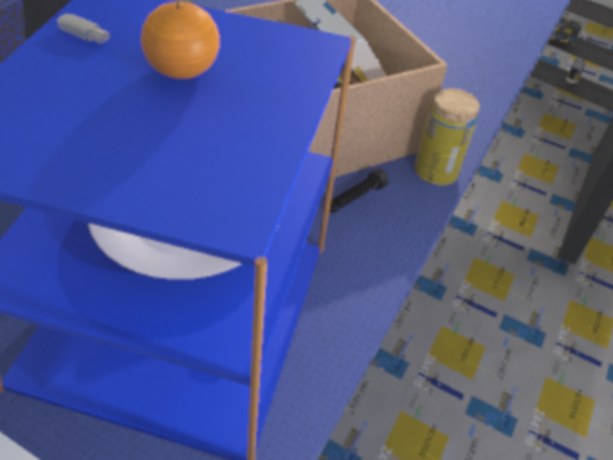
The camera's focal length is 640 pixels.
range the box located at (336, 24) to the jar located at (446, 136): 23.4 centimeters.
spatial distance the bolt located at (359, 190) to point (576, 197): 168.8 centimeters.
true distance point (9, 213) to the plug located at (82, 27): 40.5 centimeters.
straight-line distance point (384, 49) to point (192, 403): 66.1 centimeters.
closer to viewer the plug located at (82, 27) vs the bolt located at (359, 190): The plug.
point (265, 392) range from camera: 75.1 centimeters.
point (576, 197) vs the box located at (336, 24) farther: Point (576, 197).
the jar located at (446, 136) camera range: 94.4 centimeters.
